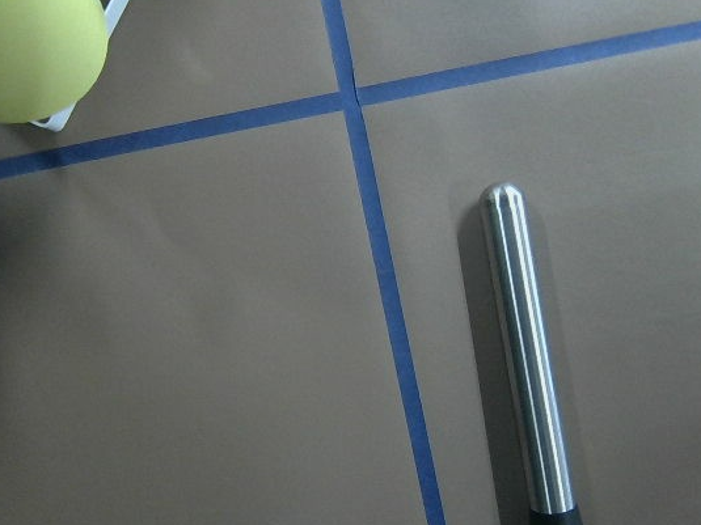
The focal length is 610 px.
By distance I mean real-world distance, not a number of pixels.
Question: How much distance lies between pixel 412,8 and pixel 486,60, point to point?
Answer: ~4.8 cm

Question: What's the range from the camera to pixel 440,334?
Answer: ~32.8 cm

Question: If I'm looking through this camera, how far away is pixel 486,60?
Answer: ~32.4 cm

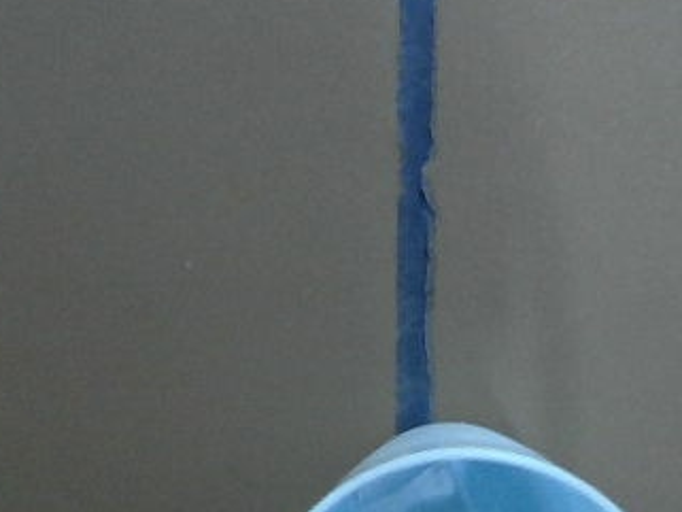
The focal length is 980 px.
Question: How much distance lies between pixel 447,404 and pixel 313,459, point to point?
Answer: ~3.7 cm

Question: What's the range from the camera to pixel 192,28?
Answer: ~25.7 cm

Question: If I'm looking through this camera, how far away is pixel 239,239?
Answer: ~25.7 cm

